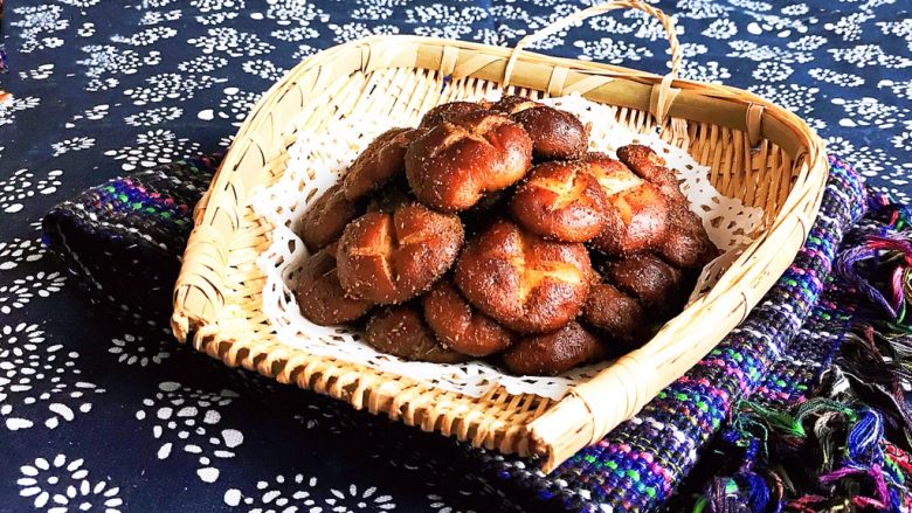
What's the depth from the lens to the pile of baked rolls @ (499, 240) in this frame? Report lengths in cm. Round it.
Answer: Approx. 60 centimetres.
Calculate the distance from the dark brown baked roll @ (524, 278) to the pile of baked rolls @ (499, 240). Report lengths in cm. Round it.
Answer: Approx. 2 centimetres.
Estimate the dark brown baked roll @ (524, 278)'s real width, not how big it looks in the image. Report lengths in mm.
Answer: Approx. 62 millimetres.
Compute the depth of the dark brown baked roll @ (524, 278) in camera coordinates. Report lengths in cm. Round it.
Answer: Approx. 59 centimetres.
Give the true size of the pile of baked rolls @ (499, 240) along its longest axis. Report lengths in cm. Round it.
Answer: Approx. 20 centimetres.
